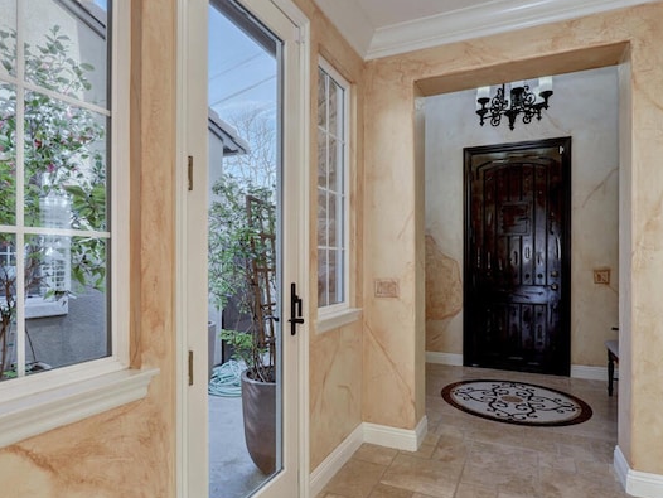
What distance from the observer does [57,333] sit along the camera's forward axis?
1.14 m

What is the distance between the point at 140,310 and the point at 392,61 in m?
2.42

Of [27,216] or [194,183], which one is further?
[194,183]

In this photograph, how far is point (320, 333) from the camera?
7.64 ft

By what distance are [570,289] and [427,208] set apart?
182 centimetres

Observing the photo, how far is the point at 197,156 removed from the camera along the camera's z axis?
4.90 ft

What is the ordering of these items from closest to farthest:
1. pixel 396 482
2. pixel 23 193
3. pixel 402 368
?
1. pixel 23 193
2. pixel 396 482
3. pixel 402 368

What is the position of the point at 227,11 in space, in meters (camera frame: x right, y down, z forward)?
(-0.43, -0.97, 1.74)

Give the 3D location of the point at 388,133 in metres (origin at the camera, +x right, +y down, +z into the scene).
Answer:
(0.39, -0.79, 2.91)

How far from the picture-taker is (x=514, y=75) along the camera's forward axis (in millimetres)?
2834

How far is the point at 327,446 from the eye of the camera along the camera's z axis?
2.41 meters

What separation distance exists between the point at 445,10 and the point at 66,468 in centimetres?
292

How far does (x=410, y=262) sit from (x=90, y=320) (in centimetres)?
204

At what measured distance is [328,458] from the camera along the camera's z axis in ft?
7.95

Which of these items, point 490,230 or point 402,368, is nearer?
point 402,368

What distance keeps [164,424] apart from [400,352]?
1829 mm

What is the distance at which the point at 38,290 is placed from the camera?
1.10m

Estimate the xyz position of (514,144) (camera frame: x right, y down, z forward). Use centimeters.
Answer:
(207, -118, 482)

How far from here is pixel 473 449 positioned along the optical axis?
9.24ft

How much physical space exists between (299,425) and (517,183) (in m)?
3.86

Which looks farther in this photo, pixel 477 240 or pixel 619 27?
pixel 477 240

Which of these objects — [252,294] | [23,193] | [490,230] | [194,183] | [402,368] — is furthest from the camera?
[490,230]

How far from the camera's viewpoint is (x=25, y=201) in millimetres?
1065
